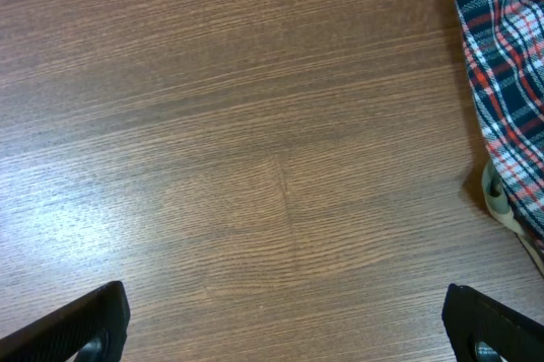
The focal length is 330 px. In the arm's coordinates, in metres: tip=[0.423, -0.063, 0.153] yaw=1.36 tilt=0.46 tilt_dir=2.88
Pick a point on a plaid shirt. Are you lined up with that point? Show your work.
Plaid shirt: at (541, 42)
Going straight down, the gripper lands at: (288, 230)
Offset right in the picture: about 0.189 m
Offset up in the picture: about 0.145 m
Picture right, in the arm's axes = (cos(yaw), sin(yaw)) = (cos(1.36), sin(1.36)) = (0.209, 0.978)
Picture up, in the arm's axes = (-sin(yaw), cos(yaw)) = (-0.978, 0.209)
Move = offset right * picture right + offset up * picture up = 0.189 * (0.209, 0.978) + 0.145 * (-0.978, 0.209) = (-0.102, 0.215) m
Goal = tip + move = (0.423, -0.063) + (-0.102, 0.215) = (0.321, 0.152) m
Distance to move = sqrt((-0.102)^2 + 0.215^2) = 0.238 m
Lined up (within 0.02 m)? 0.238 >= 0.02, so no
